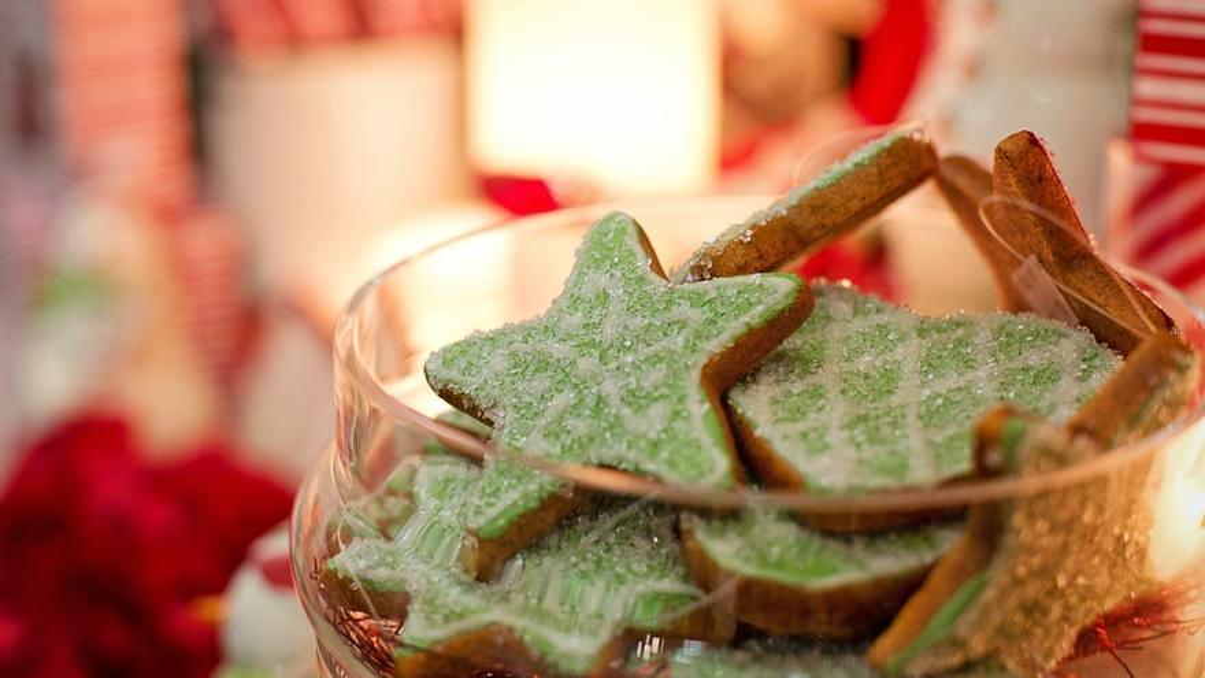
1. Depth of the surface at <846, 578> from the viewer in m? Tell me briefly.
Depth: 0.308 m.
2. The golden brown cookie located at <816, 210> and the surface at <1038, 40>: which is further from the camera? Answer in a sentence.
That's the surface at <1038, 40>.
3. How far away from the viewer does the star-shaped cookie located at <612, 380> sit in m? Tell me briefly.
Depth: 0.338 m.
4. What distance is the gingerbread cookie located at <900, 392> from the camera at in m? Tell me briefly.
0.339 m.
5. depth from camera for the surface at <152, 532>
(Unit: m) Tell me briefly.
Close to 0.530 m.
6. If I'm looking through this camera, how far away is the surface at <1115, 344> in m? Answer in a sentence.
I'd say 0.353 m.
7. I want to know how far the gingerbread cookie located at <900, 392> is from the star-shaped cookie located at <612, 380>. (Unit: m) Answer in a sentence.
I get 0.047 m.
